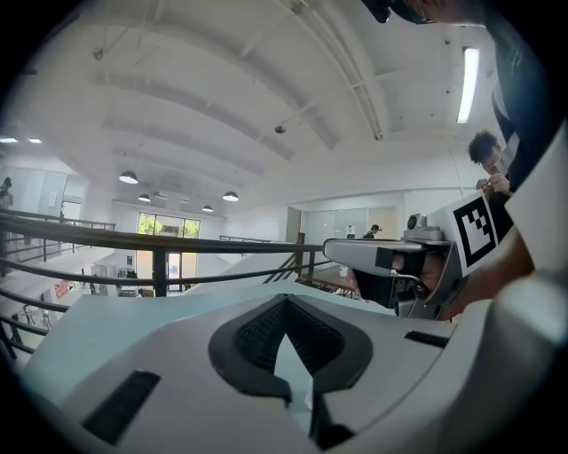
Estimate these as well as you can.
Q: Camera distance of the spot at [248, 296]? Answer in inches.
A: 26.0 inches
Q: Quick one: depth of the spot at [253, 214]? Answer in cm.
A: 547.9 centimetres
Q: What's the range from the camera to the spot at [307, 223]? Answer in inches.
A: 222.0 inches
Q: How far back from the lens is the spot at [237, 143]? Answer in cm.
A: 343.2 centimetres
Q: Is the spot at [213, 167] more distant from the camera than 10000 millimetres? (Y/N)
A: N
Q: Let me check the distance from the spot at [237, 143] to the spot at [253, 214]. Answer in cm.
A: 280.4 centimetres
